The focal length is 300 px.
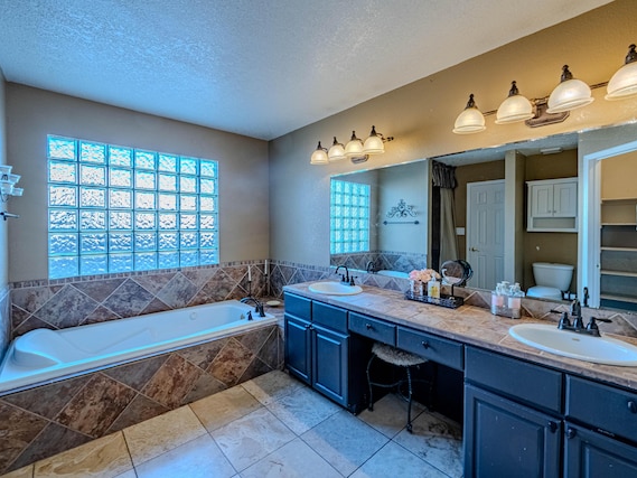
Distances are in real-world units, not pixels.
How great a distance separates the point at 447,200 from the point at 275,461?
2099 mm

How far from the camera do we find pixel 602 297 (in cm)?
161

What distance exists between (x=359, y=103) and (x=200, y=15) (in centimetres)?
157

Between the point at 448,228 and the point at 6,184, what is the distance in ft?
10.1

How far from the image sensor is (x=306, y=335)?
2.55m

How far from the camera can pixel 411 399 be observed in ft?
7.28

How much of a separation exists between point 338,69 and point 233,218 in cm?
218

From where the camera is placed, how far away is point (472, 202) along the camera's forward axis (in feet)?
6.97

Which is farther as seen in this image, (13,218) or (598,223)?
(13,218)

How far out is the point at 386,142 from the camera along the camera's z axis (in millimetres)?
2627

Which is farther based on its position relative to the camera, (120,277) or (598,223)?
(120,277)

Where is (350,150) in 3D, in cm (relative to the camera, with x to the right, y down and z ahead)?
(29, -78, 265)

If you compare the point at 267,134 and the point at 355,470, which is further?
the point at 267,134

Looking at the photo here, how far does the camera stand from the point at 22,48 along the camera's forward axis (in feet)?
6.43

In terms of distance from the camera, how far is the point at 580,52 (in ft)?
5.34

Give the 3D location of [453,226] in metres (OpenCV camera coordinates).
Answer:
(1.02, -0.09, 2.24)

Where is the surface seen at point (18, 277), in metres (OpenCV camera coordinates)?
(-2.43, 0.31, 2.46)

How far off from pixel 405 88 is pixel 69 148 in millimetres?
2966

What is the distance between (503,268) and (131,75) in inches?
119

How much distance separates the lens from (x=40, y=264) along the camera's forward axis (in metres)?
2.56

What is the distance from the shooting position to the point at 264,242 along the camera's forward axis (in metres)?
4.02

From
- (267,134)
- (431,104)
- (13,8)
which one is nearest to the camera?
(13,8)

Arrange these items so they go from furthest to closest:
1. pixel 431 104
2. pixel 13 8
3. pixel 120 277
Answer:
1. pixel 120 277
2. pixel 431 104
3. pixel 13 8
